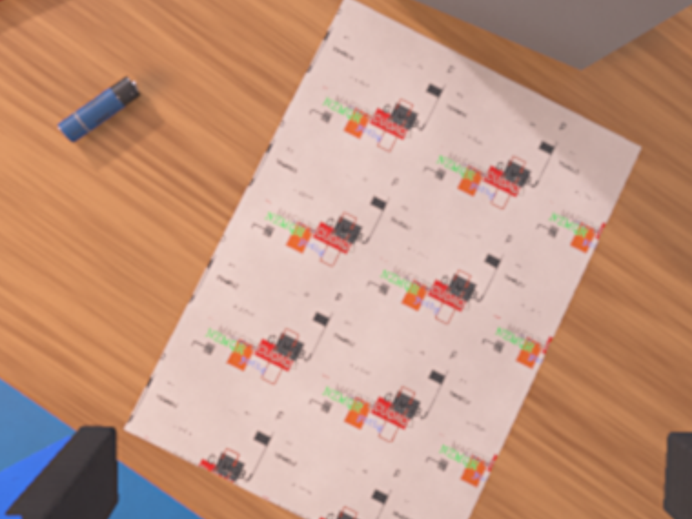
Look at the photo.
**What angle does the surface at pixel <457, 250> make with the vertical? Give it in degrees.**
90

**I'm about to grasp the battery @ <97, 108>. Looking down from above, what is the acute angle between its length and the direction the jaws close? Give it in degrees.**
37

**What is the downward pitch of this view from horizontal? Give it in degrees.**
85

